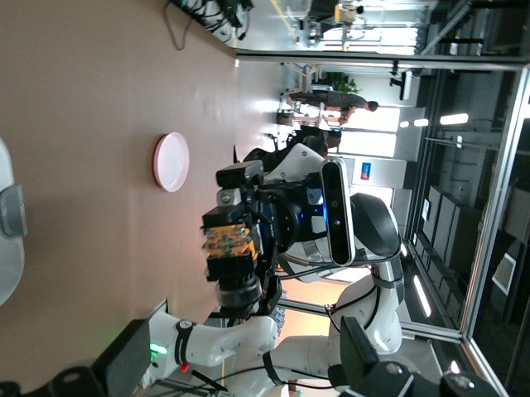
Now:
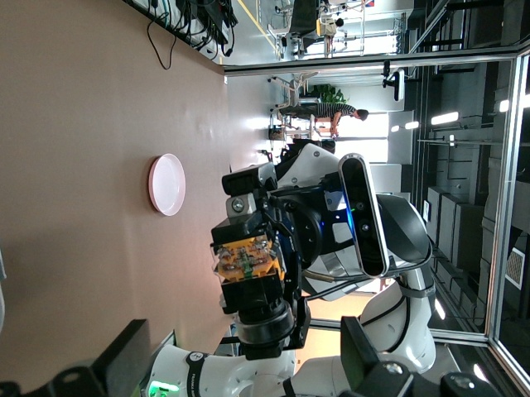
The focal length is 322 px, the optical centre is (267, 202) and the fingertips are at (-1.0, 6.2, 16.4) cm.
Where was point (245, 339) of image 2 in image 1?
[222, 302]
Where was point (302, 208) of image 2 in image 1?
[284, 201]
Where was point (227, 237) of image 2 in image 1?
[214, 223]
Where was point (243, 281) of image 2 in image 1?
[223, 258]
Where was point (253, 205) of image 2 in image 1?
[239, 198]
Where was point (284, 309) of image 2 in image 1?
[254, 282]
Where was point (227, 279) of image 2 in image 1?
[211, 255]
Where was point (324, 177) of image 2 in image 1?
[307, 175]
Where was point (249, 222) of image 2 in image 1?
[232, 212]
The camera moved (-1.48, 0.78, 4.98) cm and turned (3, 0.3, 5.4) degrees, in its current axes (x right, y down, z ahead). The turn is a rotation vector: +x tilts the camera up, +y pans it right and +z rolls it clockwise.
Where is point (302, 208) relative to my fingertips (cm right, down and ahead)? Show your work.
Match in image 1: (284, 201)
Lens distortion: small
With the camera's turn undone = (284, 201) rotated by (-3, -0.3, -5.4) degrees = (283, 216)
Disparity in x = 283 − 302 = -19 px
Pixels from centre = 283 − 267 = 16 px
Depth = (focal length × move right − pixels from centre × move ahead) ÷ disparity = (322 × (-1.48) − 16 × 4.98) ÷ (-19) = (-476.56 − 79.68) ÷ (-19) = -556.24 ÷ (-19) = 29.3 cm
Right of the camera = (x − centre x) × depth ÷ focal length = (302 − 267) × 29.3 ÷ 322 = 3.2 cm
Down from the camera = (y − centre y) × depth ÷ focal length = (208 − 202) × 29.3 ÷ 322 = 0.5 cm
From the fingertips = (right, down, depth) − fingertips = (3.2, 0.5, 29.3) − (-1.0, 6.2, 16.4) = (4.2, -5.7, 12.9) cm
Would the fingertips close on that exact spot? no
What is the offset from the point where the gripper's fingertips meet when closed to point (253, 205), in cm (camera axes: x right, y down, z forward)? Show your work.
Match in image 1: (239, 198)
Lens distortion: small
With the camera's turn undone = (239, 198) rotated by (-3, -0.3, -5.4) degrees = (238, 218)
Disparity in x = 238 − 253 = -15 px
Pixels from centre = 238 − 267 = -29 px
Depth = (focal length × move right − pixels from centre × move ahead) ÷ disparity = (322 × (-1.48) − (-29) × 4.98) ÷ (-15) = (-476.56 − (-144.42)) ÷ (-15) = -332.14 ÷ (-15) = 22.1 cm
Right of the camera = (x − centre x) × depth ÷ focal length = (253 − 267) × 22.1 ÷ 322 = -1.0 cm
Down from the camera = (y − centre y) × depth ÷ focal length = (205 − 202) × 22.1 ÷ 322 = 0.2 cm
From the fingertips = (right, down, depth) − fingertips = (-1.0, 0.2, 22.1) − (-1.0, 6.2, 16.4) = (0.0, -6.0, 5.7) cm
Would the fingertips close on that exact spot? no
